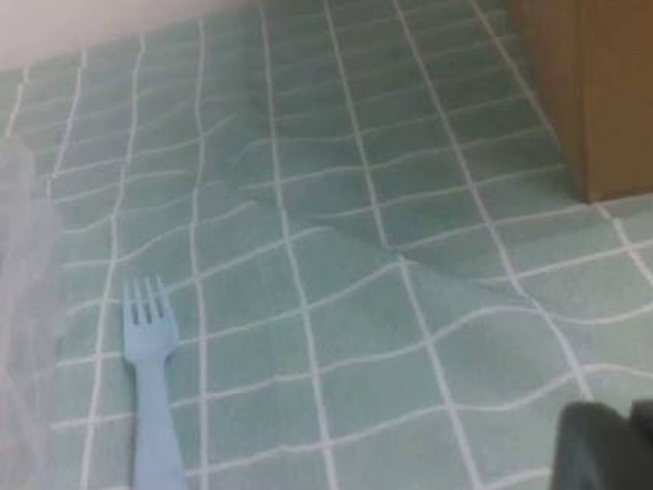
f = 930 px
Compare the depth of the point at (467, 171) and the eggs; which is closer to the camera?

I can't find the eggs in this picture.

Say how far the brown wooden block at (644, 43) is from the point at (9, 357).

10.7 inches

